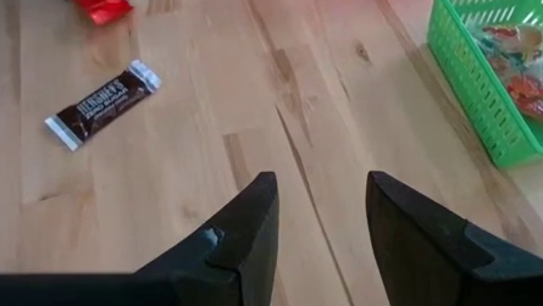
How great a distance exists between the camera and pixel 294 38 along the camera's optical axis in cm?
32.3

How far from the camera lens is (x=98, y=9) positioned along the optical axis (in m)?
0.312

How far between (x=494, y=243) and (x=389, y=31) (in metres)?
0.296

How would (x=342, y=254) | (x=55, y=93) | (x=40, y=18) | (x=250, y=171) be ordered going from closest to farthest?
(x=342, y=254), (x=250, y=171), (x=55, y=93), (x=40, y=18)

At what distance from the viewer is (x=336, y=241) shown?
251 millimetres

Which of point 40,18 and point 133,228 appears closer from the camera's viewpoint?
point 133,228

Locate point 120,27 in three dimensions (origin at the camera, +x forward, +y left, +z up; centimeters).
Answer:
(32.4, 12.3, 10.2)

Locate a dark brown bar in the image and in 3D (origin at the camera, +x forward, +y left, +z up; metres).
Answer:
(101, 103), at (0.283, 0.118, 0.035)

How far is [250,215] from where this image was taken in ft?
0.261

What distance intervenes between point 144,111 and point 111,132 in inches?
1.03

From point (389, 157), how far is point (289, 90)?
89 millimetres

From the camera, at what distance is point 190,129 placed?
28.4cm

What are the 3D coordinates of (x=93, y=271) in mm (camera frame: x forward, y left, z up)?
(242, 103, -68)

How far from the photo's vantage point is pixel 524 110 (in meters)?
0.278

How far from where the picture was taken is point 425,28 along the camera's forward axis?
0.332 m

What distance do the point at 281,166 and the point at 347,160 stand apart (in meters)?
0.046

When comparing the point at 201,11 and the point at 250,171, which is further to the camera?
the point at 201,11

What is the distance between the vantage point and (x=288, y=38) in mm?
323
